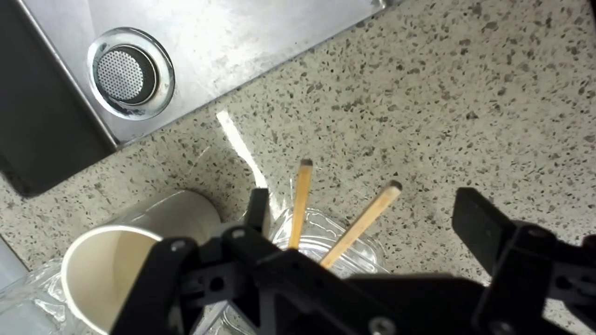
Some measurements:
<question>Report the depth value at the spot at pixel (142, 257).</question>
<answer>About 281 mm.</answer>
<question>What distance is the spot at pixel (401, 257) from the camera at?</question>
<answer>About 300 mm.</answer>
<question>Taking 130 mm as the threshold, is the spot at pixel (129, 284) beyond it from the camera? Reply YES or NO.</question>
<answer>YES.</answer>
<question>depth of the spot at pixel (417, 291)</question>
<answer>About 91 mm.</answer>
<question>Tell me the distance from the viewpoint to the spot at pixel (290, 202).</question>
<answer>About 291 mm.</answer>
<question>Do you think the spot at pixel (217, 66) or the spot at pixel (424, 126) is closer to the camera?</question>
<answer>The spot at pixel (424, 126).</answer>
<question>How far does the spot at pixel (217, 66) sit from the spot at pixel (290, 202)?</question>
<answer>About 214 mm.</answer>
